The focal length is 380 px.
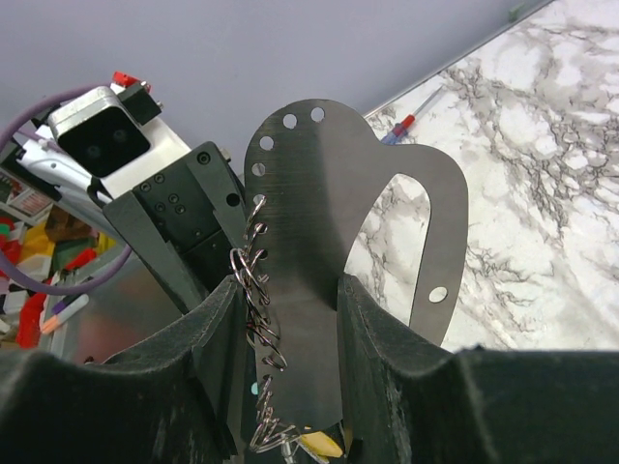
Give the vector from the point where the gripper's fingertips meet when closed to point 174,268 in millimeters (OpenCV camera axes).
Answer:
(-69, -1, 57)

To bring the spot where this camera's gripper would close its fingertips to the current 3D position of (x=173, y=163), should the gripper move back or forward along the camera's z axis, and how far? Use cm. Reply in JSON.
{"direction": "forward", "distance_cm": 8.3}

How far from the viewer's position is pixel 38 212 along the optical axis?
85.94 inches

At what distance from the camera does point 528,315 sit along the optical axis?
0.388 m

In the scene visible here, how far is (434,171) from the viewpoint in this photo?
124mm

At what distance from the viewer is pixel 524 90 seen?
54.5 cm

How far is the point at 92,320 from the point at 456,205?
0.809m

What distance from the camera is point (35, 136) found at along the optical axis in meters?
0.397

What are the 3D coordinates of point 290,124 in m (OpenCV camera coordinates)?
(-0.006, -0.031, 0.108)

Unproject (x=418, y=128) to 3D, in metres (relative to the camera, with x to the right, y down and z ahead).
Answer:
(0.169, -0.171, 0.605)

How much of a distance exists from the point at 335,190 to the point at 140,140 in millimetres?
170

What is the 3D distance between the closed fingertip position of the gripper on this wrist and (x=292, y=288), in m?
0.014

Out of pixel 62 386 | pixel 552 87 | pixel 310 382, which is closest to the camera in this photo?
pixel 62 386

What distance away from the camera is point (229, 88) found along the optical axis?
63.6cm

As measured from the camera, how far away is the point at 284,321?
0.144 meters

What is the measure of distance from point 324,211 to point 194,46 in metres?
0.568

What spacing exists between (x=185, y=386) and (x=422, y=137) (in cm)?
58.7

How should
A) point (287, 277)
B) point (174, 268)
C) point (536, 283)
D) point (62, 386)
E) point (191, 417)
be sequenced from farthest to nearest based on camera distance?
point (536, 283)
point (174, 268)
point (287, 277)
point (191, 417)
point (62, 386)

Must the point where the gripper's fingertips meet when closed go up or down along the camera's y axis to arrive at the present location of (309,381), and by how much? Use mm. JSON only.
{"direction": "down", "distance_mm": 41}

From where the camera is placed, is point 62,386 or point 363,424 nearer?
point 62,386

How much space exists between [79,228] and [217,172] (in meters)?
2.153

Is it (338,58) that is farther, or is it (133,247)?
(338,58)

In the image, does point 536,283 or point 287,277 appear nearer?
point 287,277

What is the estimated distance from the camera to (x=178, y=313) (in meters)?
0.638

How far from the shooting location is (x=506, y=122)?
20.83 inches

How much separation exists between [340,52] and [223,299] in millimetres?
631

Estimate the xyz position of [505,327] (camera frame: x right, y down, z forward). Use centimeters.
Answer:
(20.1, 9.6, 39.2)
